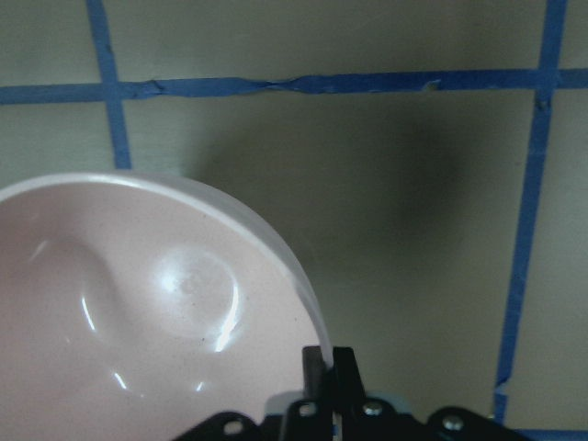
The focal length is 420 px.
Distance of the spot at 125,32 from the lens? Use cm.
roughly 22.8 cm

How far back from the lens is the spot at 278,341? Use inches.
roughly 7.9 in

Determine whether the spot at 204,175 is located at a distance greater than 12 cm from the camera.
yes

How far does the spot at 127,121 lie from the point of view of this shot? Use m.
roughly 0.244 m

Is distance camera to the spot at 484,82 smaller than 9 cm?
no

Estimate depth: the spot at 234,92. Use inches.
roughly 9.2 in

